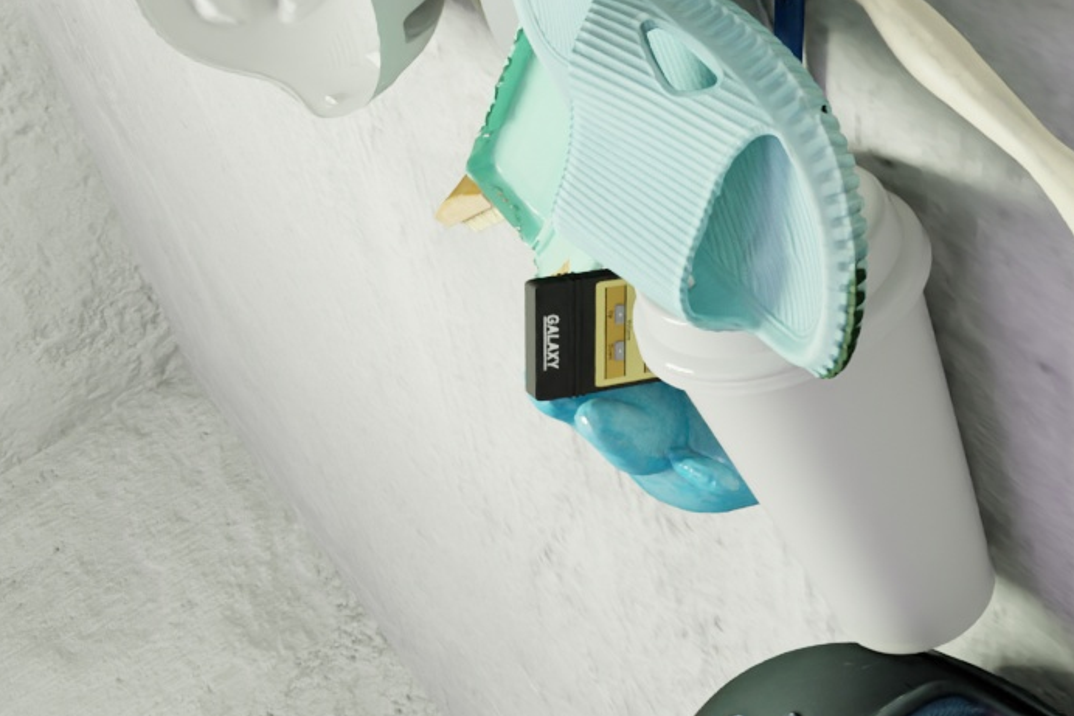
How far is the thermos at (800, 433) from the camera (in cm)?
64.9
